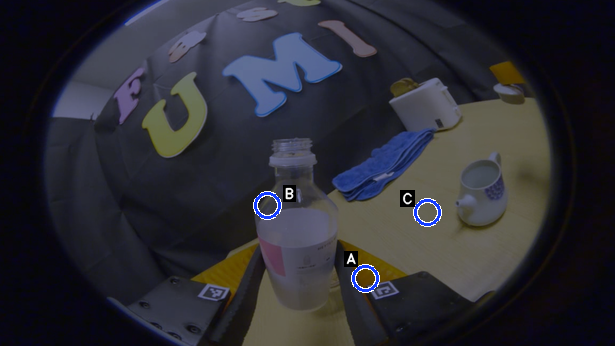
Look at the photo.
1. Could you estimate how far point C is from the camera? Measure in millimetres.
233 mm
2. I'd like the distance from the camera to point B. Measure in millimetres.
109 mm
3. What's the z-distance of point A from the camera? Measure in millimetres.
79 mm
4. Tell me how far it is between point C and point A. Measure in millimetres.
231 mm
